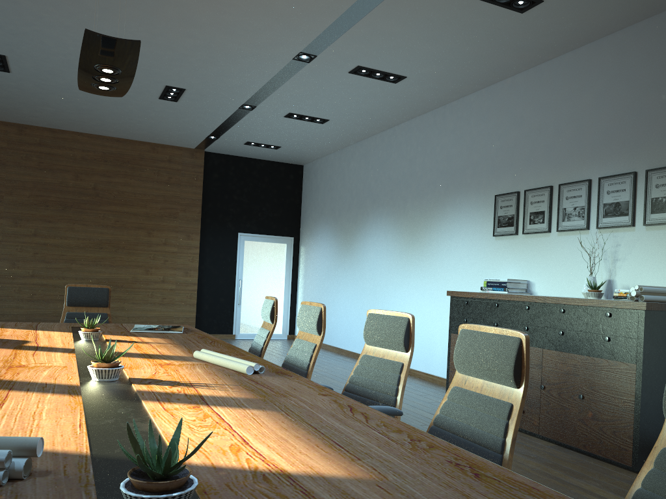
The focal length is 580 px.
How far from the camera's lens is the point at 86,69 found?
367 centimetres

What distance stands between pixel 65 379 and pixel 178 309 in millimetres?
8862

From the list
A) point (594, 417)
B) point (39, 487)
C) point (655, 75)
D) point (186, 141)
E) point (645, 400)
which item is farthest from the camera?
point (186, 141)

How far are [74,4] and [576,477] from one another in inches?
229

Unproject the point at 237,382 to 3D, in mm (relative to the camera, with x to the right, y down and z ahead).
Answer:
(-422, 471, 2554)

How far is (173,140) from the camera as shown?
10.5 metres

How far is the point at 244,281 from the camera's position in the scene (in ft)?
38.6

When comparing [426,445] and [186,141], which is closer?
[426,445]

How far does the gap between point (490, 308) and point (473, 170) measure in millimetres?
2222

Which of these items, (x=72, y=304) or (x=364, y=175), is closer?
(x=72, y=304)

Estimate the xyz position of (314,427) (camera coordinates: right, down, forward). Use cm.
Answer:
(-6, 48, 184)

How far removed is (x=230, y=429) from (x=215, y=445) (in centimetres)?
17

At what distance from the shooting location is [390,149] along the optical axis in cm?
898

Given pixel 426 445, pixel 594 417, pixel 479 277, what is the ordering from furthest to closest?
pixel 479 277
pixel 594 417
pixel 426 445

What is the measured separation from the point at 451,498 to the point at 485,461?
1.07 ft

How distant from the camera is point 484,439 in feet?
6.83

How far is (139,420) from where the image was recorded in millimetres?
1824

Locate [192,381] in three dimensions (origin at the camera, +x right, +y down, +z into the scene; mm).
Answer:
(-614, 461, 2514)

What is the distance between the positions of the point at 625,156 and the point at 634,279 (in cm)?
111

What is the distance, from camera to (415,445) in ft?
5.54

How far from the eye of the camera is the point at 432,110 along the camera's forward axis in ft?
26.2

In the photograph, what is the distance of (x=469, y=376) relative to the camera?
2324 millimetres

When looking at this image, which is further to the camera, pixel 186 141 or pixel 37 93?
pixel 186 141
